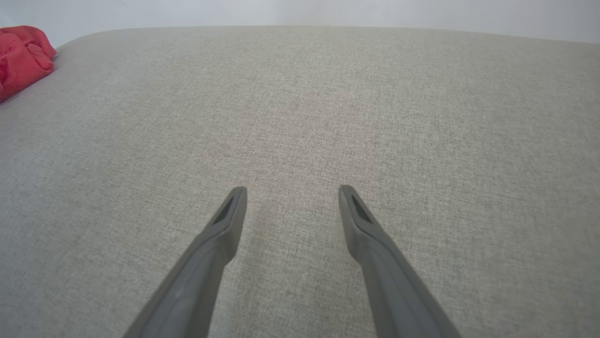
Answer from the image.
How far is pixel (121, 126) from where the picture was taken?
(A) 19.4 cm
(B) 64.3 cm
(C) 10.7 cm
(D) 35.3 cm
A
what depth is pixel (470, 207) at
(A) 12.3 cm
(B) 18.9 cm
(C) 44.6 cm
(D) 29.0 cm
A
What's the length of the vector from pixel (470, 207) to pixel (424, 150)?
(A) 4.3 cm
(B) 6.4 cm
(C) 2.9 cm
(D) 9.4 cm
A
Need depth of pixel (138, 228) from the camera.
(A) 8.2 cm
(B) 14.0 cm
B
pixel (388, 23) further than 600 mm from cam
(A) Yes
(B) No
B
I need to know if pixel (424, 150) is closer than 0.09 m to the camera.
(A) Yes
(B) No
B
